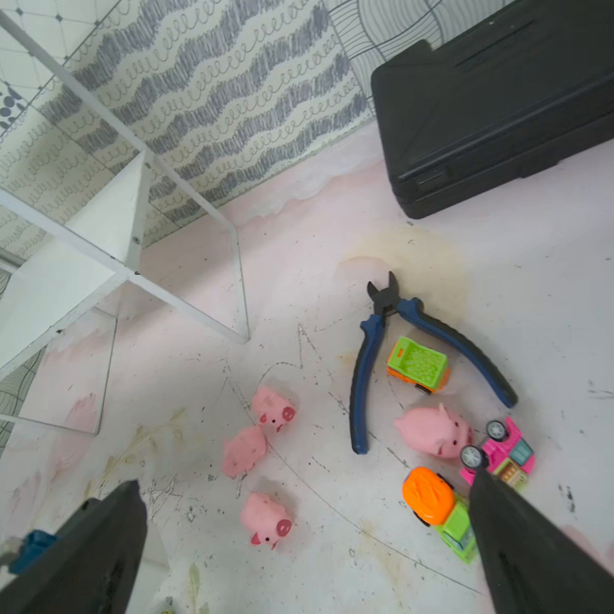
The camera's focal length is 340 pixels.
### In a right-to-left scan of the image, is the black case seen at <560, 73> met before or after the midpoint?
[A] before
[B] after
A

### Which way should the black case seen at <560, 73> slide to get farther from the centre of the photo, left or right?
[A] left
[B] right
B

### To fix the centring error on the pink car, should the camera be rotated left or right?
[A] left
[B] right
B

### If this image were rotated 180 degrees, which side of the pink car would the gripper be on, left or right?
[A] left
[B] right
B

